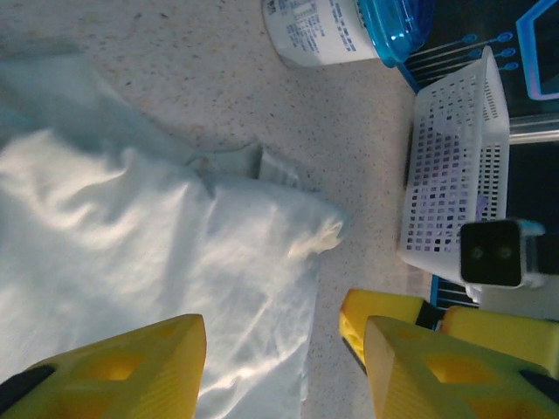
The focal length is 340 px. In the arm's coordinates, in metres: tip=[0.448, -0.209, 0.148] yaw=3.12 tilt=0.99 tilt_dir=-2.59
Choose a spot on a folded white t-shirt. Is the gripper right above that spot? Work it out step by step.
Folded white t-shirt: pixel (131, 263)
Spot straight below the gripper: (103, 280)
Offset right in the image ≈ 0.012 m
Offset up in the image ≈ 0.007 m
Image right, in the arm's axes = (cos(yaw), sin(yaw)) = (cos(3.12), sin(3.12)) = (-1.000, 0.022)
Image up, in the arm's axes = (-sin(yaw), cos(yaw)) = (-0.022, -1.000)
Move = offset right · image right + offset up · image up = 0.012 · (-1.000, 0.022) + 0.007 · (-0.022, -1.000) = (-0.012, -0.007) m
Goal = tip + move = (0.448, -0.209) + (-0.012, -0.007) = (0.436, -0.216) m
Length of the move = √((-0.012)² + (-0.007)²) = 0.014 m
Lined up (within 0.02 m)? 0.014 < 0.02, so yes
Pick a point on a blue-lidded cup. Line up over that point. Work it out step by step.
Blue-lidded cup: pixel (341, 31)
Spot straight below the gripper: (103, 280)
Offset right in the image ≈ 0.135 m
Offset up in the image ≈ 0.157 m
Image right, in the arm's axes = (cos(yaw), sin(yaw)) = (cos(3.12), sin(3.12)) = (-1.000, 0.022)
Image up, in the arm's axes = (-sin(yaw), cos(yaw)) = (-0.022, -1.000)
Move = offset right · image right + offset up · image up = 0.135 · (-1.000, 0.022) + 0.157 · (-0.022, -1.000) = (-0.138, -0.154) m
Goal = tip + move = (0.448, -0.209) + (-0.138, -0.154) = (0.310, -0.363) m
Length of the move = √((-0.138)² + (-0.154)²) = 0.207 m
Already lined up (within 0.02 m)? 0.207 ≥ 0.02, so no
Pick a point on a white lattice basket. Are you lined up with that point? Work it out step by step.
White lattice basket: pixel (453, 166)
Spot straight below the gripper: (103, 280)
Offset right in the image ≈ 0.425 m
Offset up in the image ≈ 0.092 m
Image right, in the arm's axes = (cos(yaw), sin(yaw)) = (cos(3.12), sin(3.12)) = (-1.000, 0.022)
Image up, in the arm's axes = (-sin(yaw), cos(yaw)) = (-0.022, -1.000)
Move = offset right · image right + offset up · image up = 0.425 · (-1.000, 0.022) + 0.092 · (-0.022, -1.000) = (-0.427, -0.083) m
Goal = tip + move = (0.448, -0.209) + (-0.427, -0.083) = (0.021, -0.292) m
Length of the move = √((-0.427)² + (-0.083)²) = 0.435 m
Lined up (within 0.02 m)? 0.435 ≥ 0.02, so no
